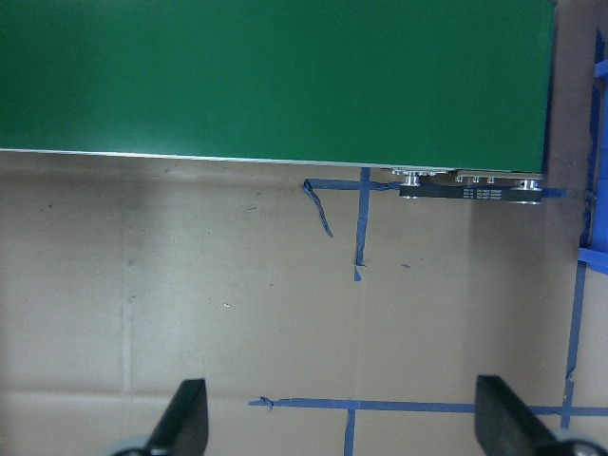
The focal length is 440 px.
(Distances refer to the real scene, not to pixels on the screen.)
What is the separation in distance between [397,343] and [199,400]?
0.374 metres

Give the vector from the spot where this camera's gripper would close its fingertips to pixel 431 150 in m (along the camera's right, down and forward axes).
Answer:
(0.100, -0.126, 0.232)

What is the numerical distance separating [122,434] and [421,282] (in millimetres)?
369

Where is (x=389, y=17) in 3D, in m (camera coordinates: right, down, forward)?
(0.072, -0.183, 0.383)

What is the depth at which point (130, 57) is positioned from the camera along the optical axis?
385 millimetres

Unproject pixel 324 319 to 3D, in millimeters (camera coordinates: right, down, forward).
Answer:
(20, 99, 477)

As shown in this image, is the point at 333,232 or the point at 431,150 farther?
the point at 333,232

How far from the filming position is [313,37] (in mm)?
384

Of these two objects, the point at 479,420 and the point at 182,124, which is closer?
the point at 479,420

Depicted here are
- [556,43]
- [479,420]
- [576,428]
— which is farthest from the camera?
[576,428]

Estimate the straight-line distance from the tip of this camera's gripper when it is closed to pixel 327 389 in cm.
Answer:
34.5

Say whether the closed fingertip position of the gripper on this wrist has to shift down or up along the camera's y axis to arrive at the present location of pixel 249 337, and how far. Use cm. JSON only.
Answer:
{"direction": "down", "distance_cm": 6.1}

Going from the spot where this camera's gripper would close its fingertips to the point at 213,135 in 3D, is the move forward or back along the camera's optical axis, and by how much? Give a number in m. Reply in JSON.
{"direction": "forward", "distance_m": 0.229}

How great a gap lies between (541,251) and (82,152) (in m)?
0.467

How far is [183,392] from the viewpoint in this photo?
0.439 feet

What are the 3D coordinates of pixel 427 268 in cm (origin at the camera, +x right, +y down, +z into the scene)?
(13.1, 4.3, 47.3)

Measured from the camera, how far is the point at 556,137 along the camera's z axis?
46.2 centimetres

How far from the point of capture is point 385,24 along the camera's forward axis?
1.257 feet

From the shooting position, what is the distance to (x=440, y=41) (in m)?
0.385

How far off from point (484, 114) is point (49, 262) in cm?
45.8

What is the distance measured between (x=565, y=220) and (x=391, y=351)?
23.2 centimetres

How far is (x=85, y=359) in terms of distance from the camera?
0.479 m

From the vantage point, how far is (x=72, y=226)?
1.530ft

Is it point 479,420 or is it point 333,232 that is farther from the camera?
point 333,232

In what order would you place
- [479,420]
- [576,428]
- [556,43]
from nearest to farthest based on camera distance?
1. [479,420]
2. [556,43]
3. [576,428]

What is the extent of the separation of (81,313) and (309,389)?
0.260 m

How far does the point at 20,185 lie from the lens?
462 millimetres
